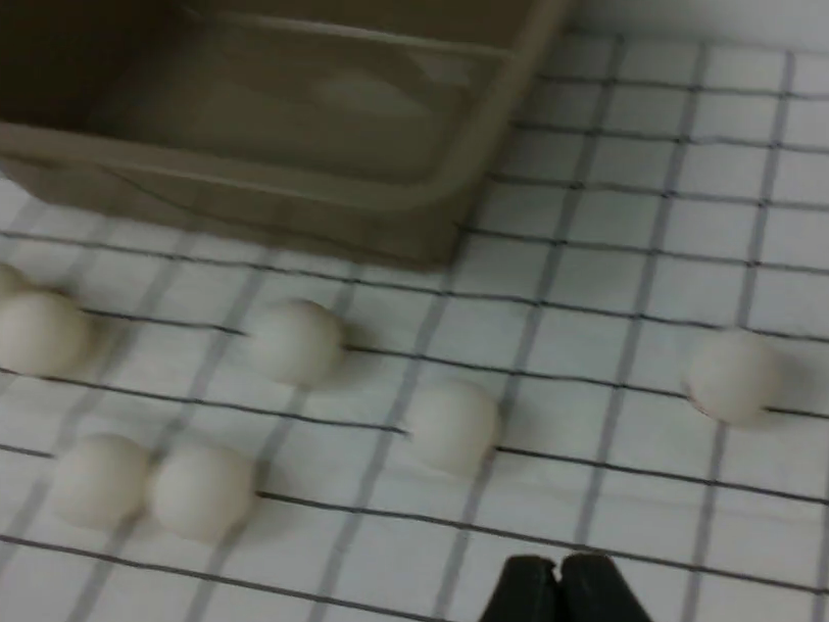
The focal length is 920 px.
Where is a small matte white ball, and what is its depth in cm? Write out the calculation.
Pixel: (101, 471)
Edge pixels: (90, 527), (109, 434)
Apparent size = √((109 - 90)² + (527 - 434)²) = 95 px
Physical size ≈ 3.6 cm
Distance from the camera = focal length · physical size / apparent size = 920 · 3.6 / 95 = 34.9 cm
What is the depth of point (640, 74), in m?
0.431
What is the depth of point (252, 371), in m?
0.377
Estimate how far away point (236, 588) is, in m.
0.342
